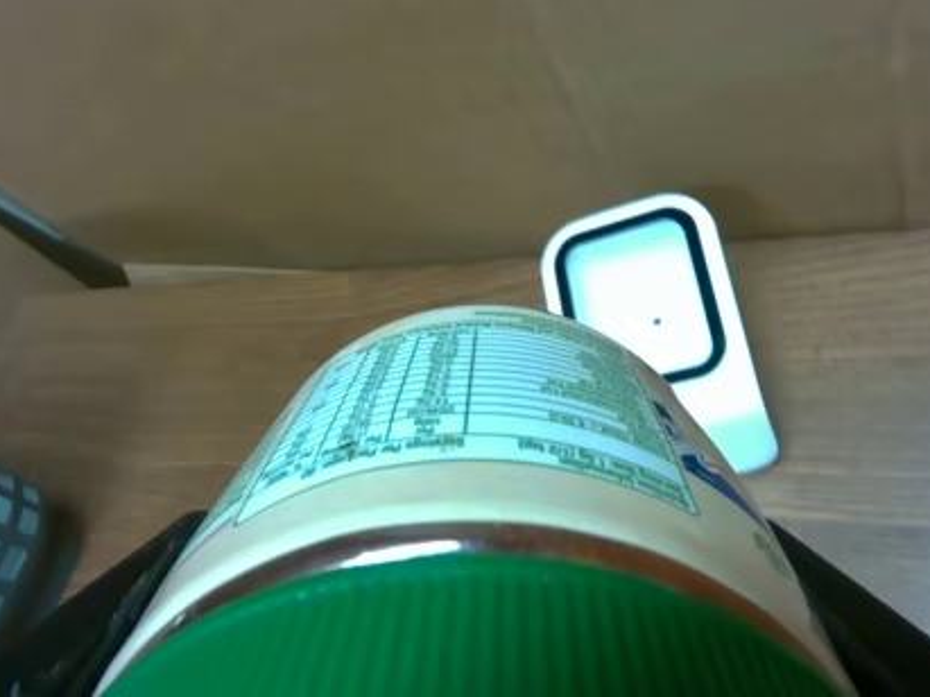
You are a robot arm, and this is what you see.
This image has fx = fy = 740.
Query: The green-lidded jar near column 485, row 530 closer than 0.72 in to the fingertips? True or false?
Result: False
